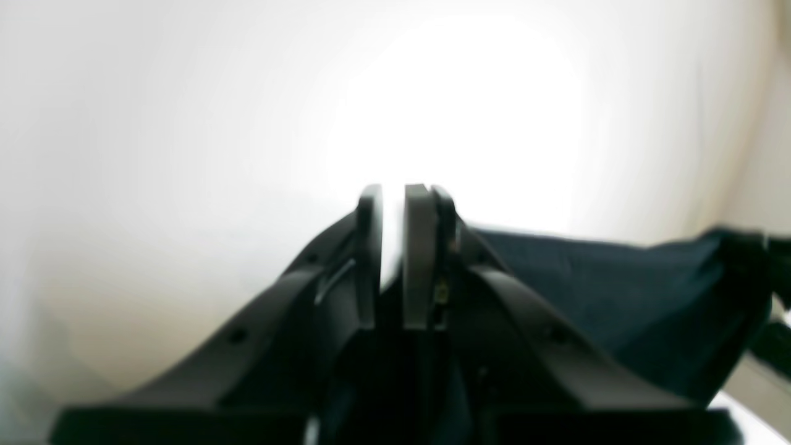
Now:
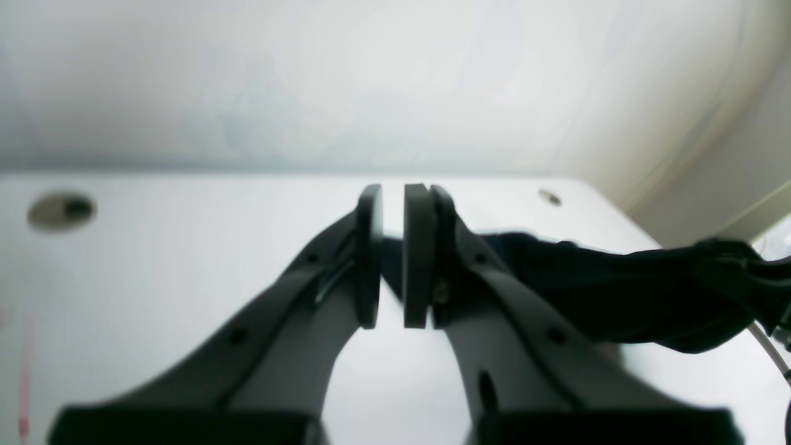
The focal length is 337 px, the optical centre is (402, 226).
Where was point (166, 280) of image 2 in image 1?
out of view
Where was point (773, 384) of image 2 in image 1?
out of view
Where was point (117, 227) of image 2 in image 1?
out of view
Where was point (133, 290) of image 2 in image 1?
out of view
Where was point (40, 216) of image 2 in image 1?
out of view
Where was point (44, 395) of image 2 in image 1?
out of view
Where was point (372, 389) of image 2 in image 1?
out of view
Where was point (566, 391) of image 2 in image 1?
on the gripper
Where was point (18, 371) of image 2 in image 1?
out of view
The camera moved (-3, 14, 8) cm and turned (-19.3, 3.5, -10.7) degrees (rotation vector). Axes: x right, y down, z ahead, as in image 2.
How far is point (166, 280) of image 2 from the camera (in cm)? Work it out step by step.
Same point in image 1: out of view, so can't triangulate
Depth: about 37.3 cm
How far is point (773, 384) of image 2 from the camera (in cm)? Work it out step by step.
Same point in image 1: out of view, so can't triangulate
Depth: about 49.0 cm
